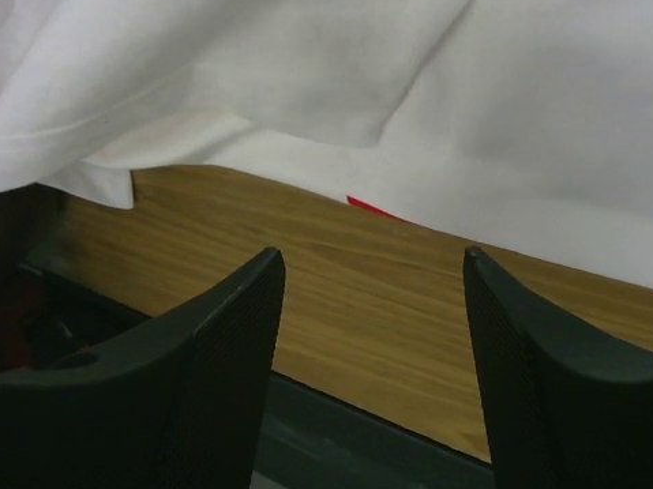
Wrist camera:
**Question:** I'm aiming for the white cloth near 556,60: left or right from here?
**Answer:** right

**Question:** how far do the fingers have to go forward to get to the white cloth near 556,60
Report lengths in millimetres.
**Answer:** 50 mm

